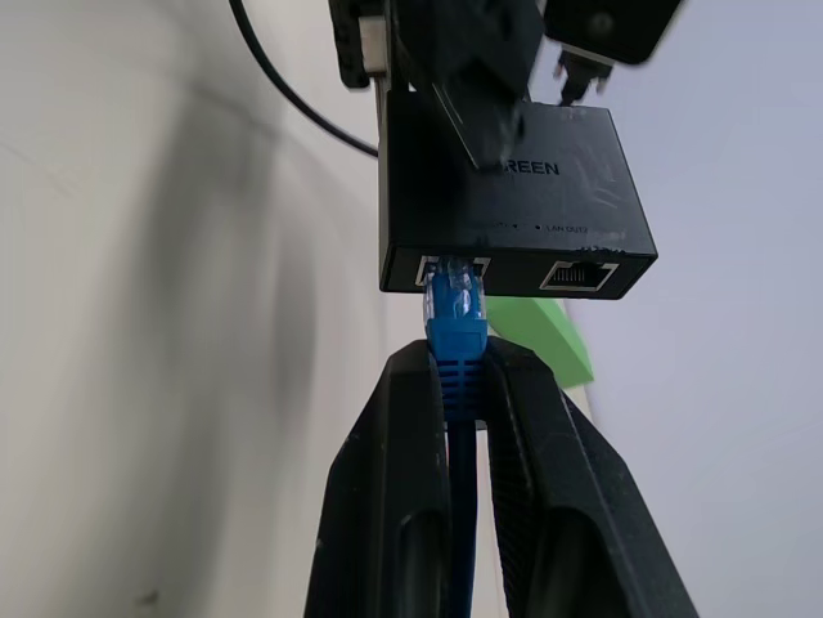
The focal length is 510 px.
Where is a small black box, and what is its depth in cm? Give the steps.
Location: (553, 224)
Opposite edges: (380, 191), (637, 200)
Size in the image = √((637 - 380)² + (200 - 191)²) = 257 px
Physical size ≈ 5.9 cm
Distance from the camera = focal length × physical size / size in the image = 510 × 5.9 / 257 = 11.7 cm
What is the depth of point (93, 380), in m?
0.141
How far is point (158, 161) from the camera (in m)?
0.190
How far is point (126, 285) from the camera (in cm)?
16.0
